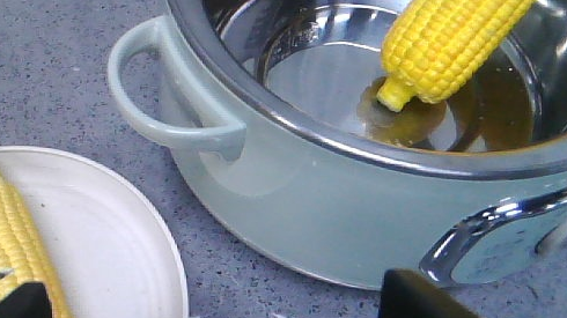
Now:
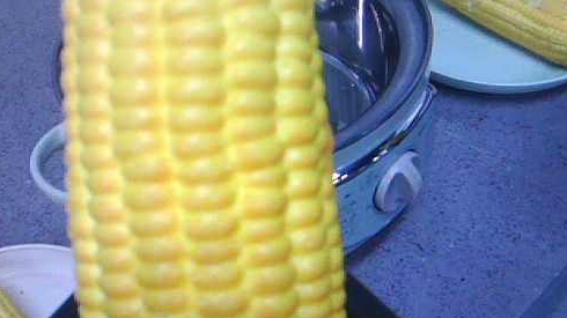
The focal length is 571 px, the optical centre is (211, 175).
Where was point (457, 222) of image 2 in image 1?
out of view
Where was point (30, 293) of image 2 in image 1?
[53, 208]
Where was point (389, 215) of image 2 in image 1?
[538, 259]
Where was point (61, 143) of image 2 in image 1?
[148, 46]
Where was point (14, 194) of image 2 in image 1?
[56, 80]
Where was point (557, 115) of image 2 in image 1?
out of view
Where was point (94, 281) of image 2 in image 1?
moved
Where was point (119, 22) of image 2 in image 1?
out of view
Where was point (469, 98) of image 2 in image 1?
out of view
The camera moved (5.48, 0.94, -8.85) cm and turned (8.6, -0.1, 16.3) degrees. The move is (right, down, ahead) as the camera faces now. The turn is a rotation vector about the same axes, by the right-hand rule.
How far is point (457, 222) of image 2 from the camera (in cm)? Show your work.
In image 1: out of view, so can't triangulate
Depth ≈ 40.8 cm
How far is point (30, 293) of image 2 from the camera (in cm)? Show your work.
In image 1: (53, 208)
Lens distortion: small
Without the rotation = (53, 208) rotated by (-8.6, 0.1, -16.3) degrees = (78, 339)
Parallax in x = 78 - 30 = 48 px
Pixels from centre = 78 - 211 = -133 px
Depth = (focal length * move right - pixels from centre * move ahead) / parallax = (571 * 5.48 - (-133) * (-8.85)) / 48 = (3129.08 - 1177.05) / 48 = 1952.03 / 48 = 40.7 cm
